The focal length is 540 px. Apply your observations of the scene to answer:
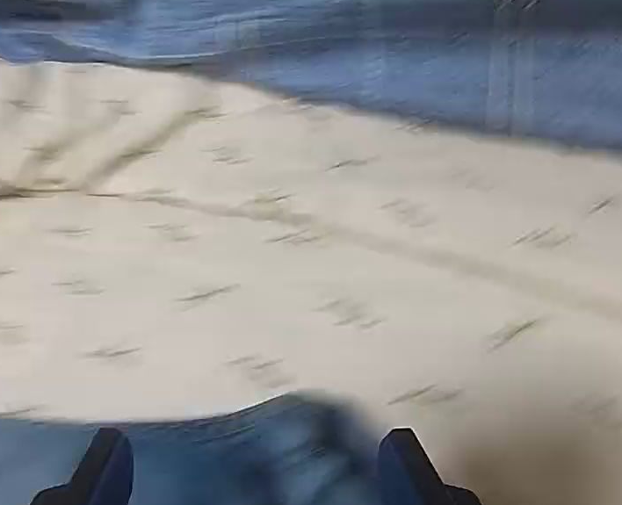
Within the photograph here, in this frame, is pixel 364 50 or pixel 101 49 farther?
pixel 101 49

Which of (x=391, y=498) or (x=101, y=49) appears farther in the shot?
(x=101, y=49)

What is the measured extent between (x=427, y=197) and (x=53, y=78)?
266 millimetres

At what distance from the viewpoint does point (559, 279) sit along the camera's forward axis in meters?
0.23

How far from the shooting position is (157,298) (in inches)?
9.63

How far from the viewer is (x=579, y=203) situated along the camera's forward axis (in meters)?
0.25

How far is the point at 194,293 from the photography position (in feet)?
0.80

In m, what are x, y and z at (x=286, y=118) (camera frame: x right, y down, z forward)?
(-0.013, -0.080, 0.314)

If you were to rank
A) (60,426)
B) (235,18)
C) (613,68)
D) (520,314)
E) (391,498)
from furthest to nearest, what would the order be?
(235,18), (613,68), (520,314), (60,426), (391,498)

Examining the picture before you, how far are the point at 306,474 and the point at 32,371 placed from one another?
0.485ft

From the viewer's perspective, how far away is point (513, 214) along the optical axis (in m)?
0.25

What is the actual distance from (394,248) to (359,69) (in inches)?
4.55

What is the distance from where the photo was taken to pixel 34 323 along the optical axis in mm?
241

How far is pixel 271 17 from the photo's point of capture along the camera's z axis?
0.29 m

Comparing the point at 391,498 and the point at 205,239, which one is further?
the point at 205,239

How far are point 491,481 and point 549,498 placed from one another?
2.4cm

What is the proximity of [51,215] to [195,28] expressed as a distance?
0.478 ft

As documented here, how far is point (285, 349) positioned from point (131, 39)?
24.1 centimetres

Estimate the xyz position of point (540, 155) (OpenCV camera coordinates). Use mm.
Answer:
(128, -54, 277)

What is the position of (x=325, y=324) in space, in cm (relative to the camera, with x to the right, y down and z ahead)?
(0.6, 3.0, 22.6)

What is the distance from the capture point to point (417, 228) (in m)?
0.25

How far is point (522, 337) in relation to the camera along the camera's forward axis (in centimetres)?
21.3

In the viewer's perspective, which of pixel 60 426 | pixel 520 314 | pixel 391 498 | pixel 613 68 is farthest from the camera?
pixel 613 68
